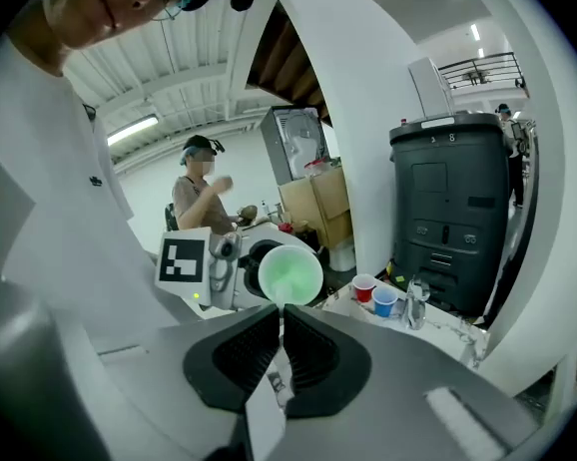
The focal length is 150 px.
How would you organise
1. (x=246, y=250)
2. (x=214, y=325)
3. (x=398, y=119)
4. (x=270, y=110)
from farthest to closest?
(x=270, y=110)
(x=398, y=119)
(x=246, y=250)
(x=214, y=325)

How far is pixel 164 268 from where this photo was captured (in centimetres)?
13.9

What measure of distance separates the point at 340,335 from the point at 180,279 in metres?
0.165

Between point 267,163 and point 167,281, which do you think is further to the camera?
point 267,163

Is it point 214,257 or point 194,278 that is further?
point 214,257

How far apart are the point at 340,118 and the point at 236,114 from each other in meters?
2.345

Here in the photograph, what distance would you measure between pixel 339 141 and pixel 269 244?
0.780 metres

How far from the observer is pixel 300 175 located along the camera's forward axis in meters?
1.458

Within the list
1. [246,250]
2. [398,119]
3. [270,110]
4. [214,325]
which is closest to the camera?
[214,325]

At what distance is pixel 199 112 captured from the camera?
1.882 metres

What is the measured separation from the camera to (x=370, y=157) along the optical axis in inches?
28.93

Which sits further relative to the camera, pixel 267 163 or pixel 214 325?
pixel 267 163

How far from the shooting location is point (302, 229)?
37.08 inches

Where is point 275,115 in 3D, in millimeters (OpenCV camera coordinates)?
(-128, -1136, 1272)

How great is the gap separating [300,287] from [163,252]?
16.9 cm

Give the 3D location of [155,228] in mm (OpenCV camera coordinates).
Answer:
(-2643, -60, 2400)

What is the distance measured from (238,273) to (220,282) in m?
0.025

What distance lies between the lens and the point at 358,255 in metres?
0.938

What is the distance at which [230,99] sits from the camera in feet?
5.317

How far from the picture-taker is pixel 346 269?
119.0 centimetres

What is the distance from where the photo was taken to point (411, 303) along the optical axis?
247mm

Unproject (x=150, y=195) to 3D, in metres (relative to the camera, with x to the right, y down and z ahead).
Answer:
(-2.699, -0.708, 2.280)

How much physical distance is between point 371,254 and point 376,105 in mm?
945
